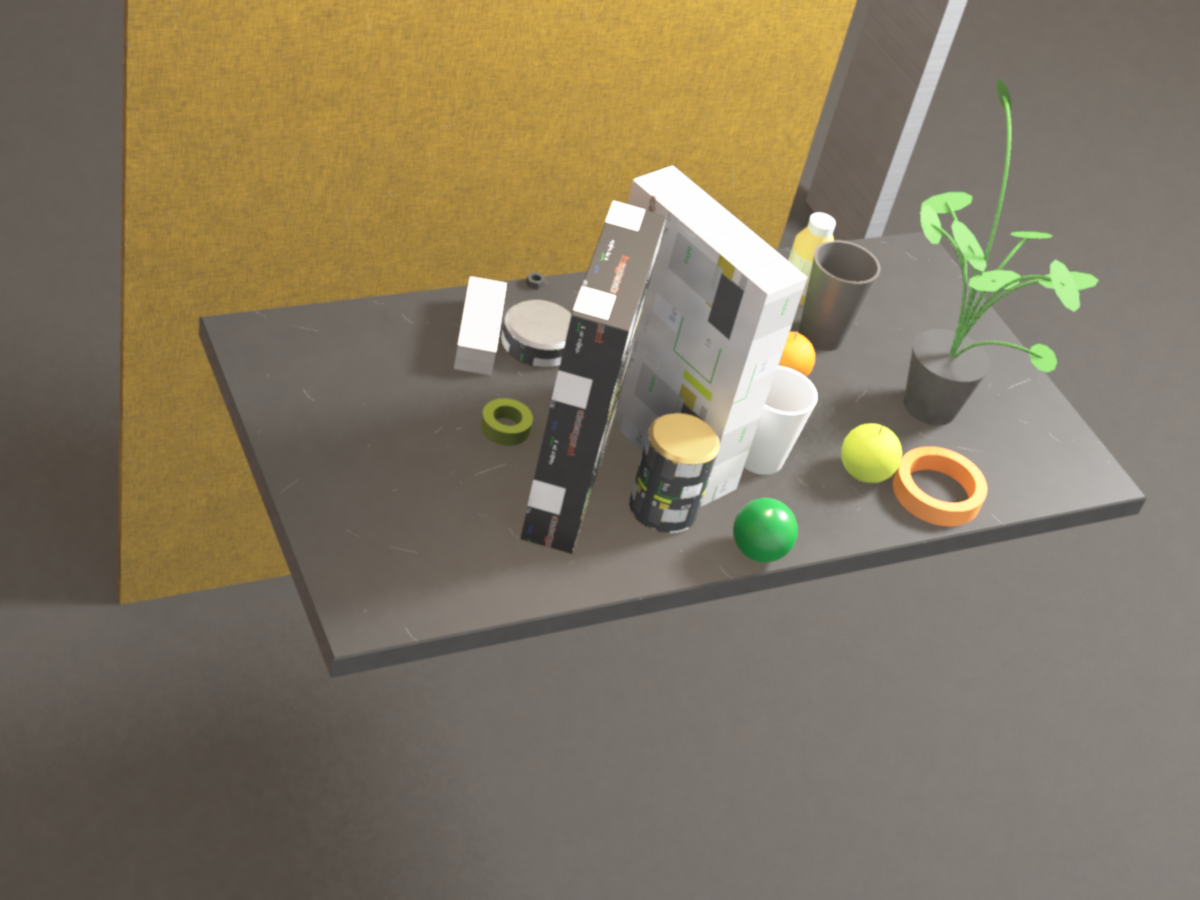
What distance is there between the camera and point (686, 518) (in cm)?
190.7

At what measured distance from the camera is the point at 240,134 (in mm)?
2269

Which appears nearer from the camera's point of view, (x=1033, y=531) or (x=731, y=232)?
(x=731, y=232)

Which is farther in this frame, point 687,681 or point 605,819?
point 687,681

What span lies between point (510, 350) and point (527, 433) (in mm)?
135

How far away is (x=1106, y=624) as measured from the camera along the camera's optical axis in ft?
10.347

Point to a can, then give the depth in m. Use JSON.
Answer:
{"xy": [536, 332], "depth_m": 2.061}

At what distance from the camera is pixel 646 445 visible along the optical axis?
6.144 feet

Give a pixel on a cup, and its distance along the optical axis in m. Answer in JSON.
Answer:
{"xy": [836, 292], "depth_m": 2.120}

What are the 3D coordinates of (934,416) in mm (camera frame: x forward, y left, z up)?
(2117, -385, 39)

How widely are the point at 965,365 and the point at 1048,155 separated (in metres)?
2.304

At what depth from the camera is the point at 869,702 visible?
292.5 centimetres

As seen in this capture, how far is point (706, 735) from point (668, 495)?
102.0 cm

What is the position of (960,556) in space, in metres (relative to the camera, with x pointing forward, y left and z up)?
(3.208, -0.630, -0.186)

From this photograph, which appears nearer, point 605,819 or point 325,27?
point 325,27

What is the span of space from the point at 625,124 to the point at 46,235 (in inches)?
53.56

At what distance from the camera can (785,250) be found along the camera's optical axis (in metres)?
2.324

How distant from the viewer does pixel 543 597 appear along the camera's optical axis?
1824 millimetres

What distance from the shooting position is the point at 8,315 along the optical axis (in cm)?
319.8
